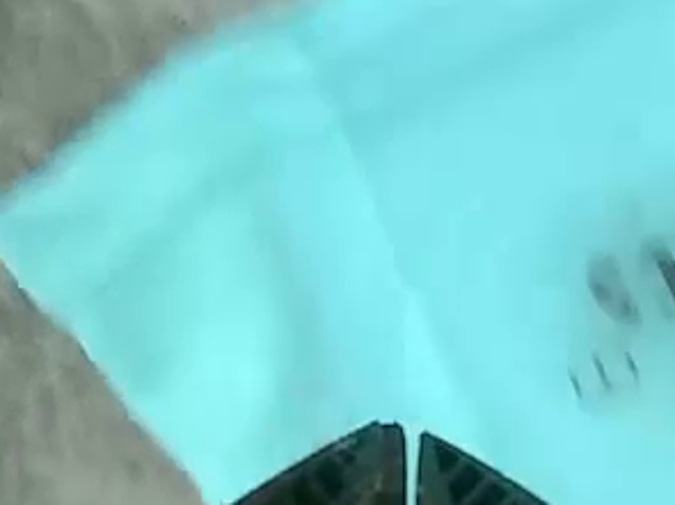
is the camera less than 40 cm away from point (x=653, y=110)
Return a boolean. true
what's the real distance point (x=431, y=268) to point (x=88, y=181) about 6.3 cm
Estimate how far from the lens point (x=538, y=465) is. about 19.9 cm
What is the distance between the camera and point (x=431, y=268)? about 18.8 cm
